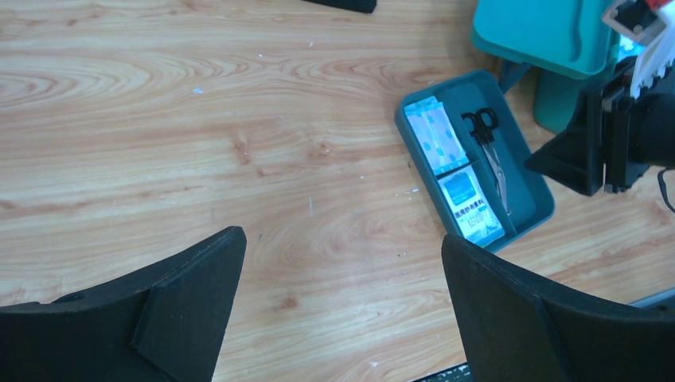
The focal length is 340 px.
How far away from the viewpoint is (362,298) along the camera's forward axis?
382mm

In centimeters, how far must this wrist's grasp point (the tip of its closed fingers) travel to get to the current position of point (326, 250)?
23.5

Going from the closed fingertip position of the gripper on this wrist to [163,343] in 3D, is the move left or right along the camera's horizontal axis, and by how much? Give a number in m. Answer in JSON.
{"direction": "left", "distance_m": 0.044}

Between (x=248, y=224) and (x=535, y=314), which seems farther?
(x=248, y=224)

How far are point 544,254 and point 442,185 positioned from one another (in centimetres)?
18.3

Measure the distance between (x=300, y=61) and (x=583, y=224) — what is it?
0.455 m

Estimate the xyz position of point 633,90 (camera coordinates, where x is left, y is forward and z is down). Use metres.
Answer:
(-0.214, 0.250, -0.077)

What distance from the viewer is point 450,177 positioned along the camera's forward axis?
1.407 feet

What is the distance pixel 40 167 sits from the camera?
316 mm

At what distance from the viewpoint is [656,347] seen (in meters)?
0.048

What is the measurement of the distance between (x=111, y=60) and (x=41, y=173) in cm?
13.0

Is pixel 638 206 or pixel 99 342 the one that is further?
pixel 638 206

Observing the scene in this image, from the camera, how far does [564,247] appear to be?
1.561 feet

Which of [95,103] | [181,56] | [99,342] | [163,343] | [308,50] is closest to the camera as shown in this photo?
[99,342]

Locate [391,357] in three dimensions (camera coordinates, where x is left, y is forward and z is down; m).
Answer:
(-0.053, 0.379, 0.181)

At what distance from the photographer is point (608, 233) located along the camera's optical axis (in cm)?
50.4

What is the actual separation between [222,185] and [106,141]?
11.8 centimetres

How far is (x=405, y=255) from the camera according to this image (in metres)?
0.405

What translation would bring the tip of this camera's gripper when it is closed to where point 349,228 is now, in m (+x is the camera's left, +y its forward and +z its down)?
(-0.008, 0.242, 0.020)

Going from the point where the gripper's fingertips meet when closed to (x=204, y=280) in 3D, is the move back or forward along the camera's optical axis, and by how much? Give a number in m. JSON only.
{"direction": "back", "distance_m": 0.043}

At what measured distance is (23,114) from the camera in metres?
0.319

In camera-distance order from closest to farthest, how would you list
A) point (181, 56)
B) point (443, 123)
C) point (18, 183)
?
point (18, 183)
point (181, 56)
point (443, 123)

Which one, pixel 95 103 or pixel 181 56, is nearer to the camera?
pixel 95 103

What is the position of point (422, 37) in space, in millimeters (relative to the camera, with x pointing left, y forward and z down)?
(-108, 468, -216)

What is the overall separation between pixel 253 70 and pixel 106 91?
15.0 cm

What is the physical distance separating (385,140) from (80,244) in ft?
1.098

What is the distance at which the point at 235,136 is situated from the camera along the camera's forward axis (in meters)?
0.373
